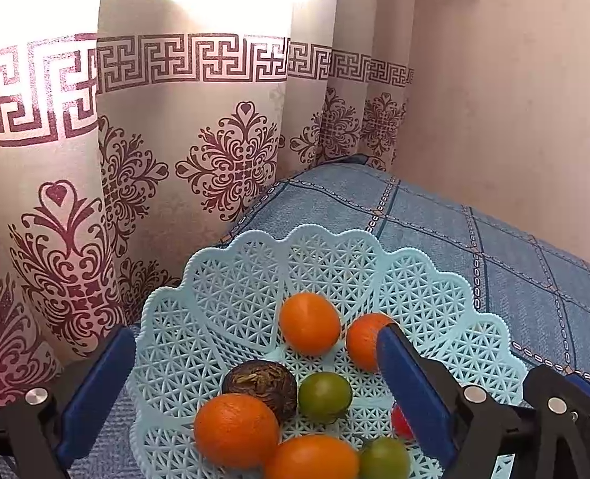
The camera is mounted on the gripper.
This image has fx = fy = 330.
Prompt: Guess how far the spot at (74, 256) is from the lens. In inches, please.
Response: Its depth is about 5.8 inches.

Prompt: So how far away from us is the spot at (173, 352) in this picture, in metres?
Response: Roughly 0.154 metres.

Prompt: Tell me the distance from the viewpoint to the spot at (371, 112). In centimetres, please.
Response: Roughly 67.9 centimetres from the viewpoint.

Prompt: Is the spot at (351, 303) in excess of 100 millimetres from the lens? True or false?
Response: true

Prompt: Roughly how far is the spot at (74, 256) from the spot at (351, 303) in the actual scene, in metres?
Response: approx 0.185 metres

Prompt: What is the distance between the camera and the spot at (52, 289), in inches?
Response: It's about 6.0 inches away.

